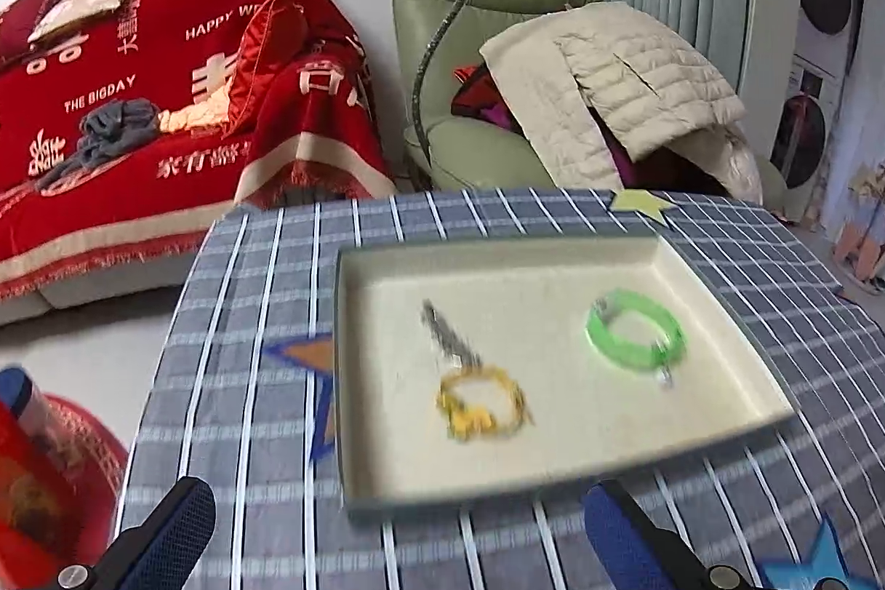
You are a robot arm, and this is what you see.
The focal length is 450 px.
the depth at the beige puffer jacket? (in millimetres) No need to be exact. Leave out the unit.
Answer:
562
